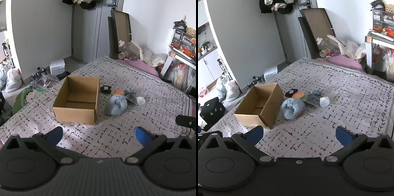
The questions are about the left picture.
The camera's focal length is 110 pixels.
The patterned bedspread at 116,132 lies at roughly 400 millimeters from the camera.
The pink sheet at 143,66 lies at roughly 814 millimeters from the camera.
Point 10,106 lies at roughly 973 millimeters from the camera.
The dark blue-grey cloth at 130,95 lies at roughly 504 millimeters from the camera.
